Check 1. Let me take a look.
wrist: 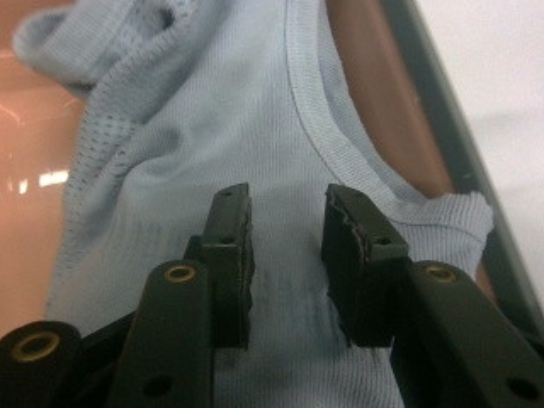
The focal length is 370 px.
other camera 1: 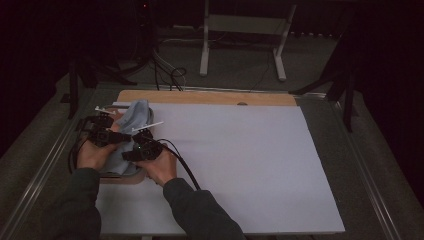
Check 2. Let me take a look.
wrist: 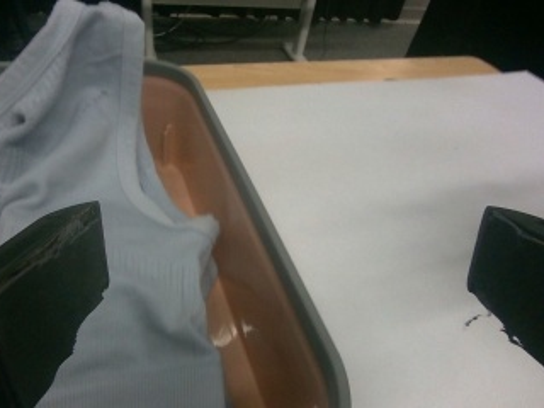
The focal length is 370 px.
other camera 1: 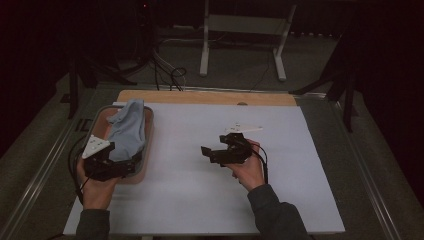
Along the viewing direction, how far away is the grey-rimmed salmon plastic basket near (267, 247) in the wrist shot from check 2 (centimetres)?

17.6 cm

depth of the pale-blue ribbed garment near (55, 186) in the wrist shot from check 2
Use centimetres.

20.5 cm

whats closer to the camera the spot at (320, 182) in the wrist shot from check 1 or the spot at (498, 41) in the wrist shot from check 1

the spot at (320, 182) in the wrist shot from check 1

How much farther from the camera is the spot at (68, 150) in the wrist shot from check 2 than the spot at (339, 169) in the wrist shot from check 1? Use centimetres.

8.4 cm

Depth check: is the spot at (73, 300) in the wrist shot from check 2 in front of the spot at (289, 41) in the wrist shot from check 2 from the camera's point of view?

yes

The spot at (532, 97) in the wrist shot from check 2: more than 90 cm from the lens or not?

no

